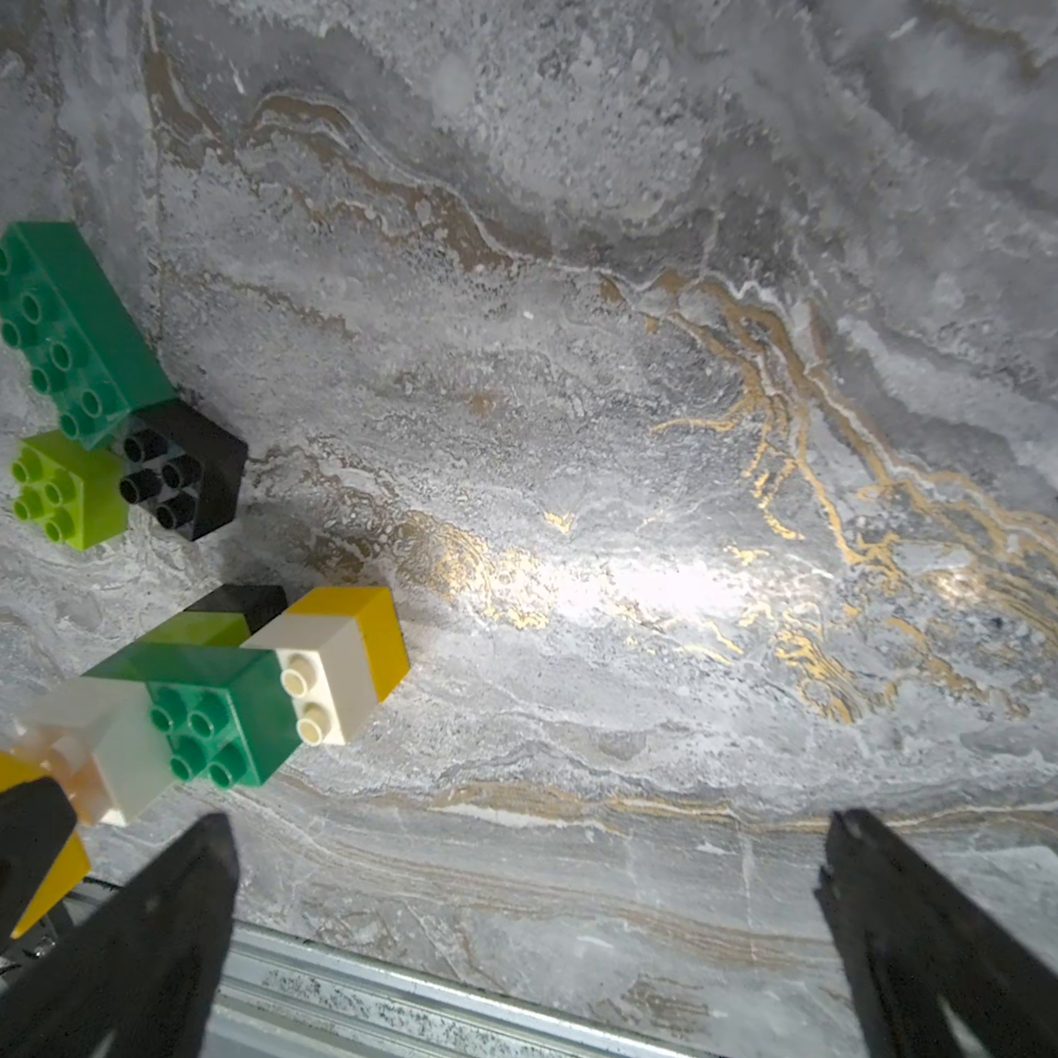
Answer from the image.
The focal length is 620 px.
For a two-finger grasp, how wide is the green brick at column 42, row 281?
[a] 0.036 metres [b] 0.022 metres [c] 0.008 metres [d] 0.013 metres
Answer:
[a]
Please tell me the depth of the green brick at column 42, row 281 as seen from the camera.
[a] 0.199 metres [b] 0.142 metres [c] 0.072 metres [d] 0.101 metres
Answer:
[a]
